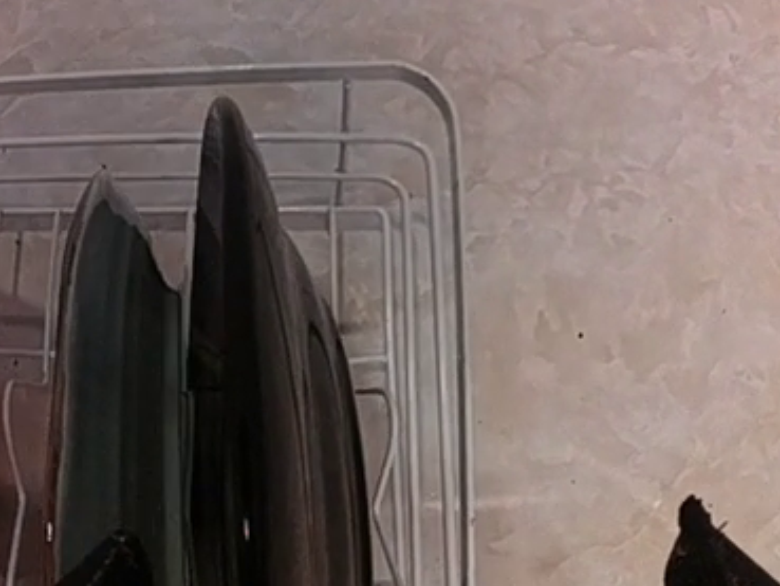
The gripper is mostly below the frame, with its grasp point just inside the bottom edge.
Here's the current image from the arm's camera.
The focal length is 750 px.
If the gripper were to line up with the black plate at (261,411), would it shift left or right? left
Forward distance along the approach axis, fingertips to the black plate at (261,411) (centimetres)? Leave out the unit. 1.0
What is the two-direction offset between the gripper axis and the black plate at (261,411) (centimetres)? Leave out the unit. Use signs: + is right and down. [-1.9, -2.0]
